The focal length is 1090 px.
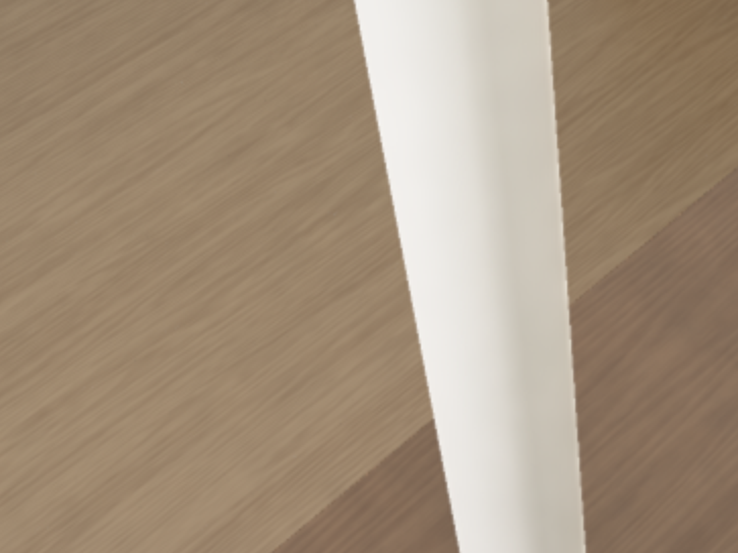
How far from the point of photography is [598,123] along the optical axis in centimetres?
196.2

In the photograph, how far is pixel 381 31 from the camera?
0.265m

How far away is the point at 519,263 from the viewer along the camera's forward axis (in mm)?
303

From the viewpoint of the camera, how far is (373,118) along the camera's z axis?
6.783 ft

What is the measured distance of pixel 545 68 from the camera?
0.280m

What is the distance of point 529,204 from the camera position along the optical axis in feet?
0.963

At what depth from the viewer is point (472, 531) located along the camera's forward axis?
1.263ft

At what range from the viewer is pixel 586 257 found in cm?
178.3

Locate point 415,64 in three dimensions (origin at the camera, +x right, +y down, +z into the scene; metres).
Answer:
(0.012, -0.051, 0.265)

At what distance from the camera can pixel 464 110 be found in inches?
10.64
